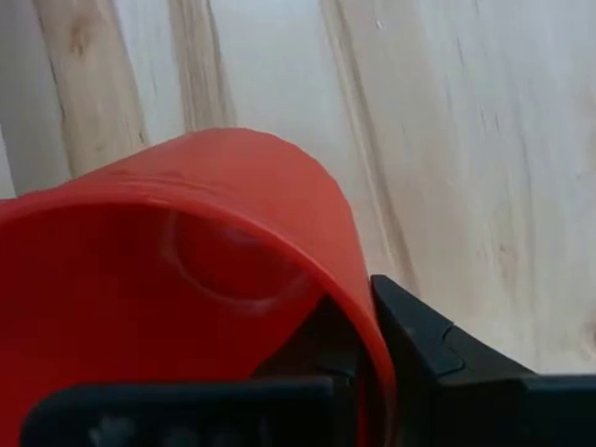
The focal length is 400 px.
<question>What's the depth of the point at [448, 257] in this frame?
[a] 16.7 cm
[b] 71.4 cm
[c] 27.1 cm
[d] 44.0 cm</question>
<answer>a</answer>
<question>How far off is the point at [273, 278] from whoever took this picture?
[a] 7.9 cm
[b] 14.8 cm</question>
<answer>b</answer>
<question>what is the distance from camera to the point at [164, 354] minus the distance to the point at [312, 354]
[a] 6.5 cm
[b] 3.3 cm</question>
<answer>a</answer>
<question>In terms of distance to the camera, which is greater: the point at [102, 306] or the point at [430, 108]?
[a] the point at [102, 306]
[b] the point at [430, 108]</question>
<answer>b</answer>
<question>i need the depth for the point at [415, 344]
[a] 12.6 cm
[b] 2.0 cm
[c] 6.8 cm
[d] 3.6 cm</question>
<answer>c</answer>
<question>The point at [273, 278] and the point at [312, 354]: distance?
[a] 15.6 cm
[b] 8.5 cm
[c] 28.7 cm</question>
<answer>b</answer>
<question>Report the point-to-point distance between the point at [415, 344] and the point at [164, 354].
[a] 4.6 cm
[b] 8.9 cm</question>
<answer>b</answer>
